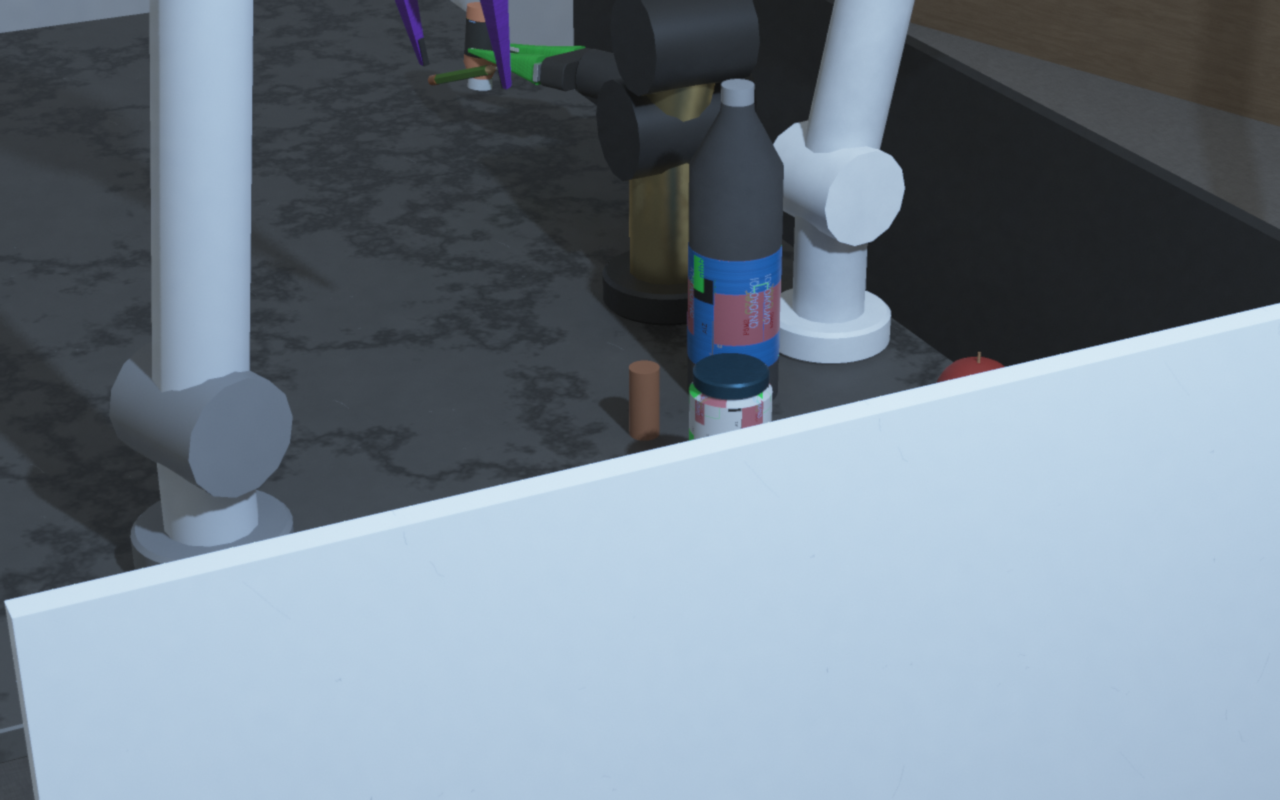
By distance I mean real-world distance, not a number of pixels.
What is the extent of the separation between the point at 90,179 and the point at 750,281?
3.212 feet

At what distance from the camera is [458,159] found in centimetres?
276.7

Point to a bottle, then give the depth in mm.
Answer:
[735,237], 2089 mm

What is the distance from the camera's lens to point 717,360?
1939 millimetres

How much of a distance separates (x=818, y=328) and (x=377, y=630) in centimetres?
98.0

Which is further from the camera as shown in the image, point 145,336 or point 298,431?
point 145,336

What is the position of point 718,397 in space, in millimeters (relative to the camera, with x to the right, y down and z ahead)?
(66, -2, 1904)

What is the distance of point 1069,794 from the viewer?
1692 millimetres

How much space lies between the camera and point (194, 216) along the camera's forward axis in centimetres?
176.2

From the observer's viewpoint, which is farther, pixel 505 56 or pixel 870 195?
pixel 870 195

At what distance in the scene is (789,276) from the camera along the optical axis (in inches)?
96.50

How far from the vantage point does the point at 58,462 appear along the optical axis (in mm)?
2083

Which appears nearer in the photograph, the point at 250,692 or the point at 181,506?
the point at 250,692

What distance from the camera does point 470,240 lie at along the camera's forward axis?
100.10 inches

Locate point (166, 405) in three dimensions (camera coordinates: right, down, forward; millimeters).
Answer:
(-379, 4, 1820)

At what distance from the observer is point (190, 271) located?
177.9 cm

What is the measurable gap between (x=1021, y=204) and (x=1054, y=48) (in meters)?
3.234

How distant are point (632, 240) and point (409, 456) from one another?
39.6 centimetres
